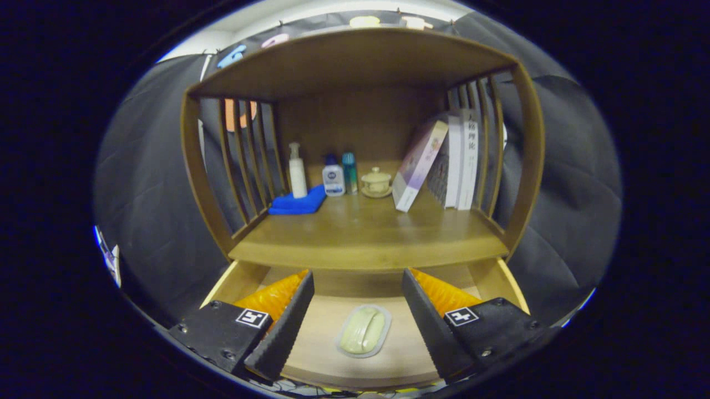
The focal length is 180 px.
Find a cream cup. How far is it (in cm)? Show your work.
Position in the image: (377, 182)
Edge pixels: (360, 182), (390, 182)
Apparent span = 390 − 360 = 30 px
Real span ≈ 7.9 cm
Depth = focal length × real span ÷ apparent span = 180 × 7.9 ÷ 30 = 47.4 cm
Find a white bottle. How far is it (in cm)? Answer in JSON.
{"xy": [298, 173], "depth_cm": 49.3}
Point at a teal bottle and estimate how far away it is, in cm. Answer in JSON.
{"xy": [349, 172], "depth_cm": 49.9}
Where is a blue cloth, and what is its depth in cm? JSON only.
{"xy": [298, 203], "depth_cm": 43.6}
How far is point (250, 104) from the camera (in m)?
0.32
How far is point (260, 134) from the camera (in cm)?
39.2
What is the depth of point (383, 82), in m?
0.36
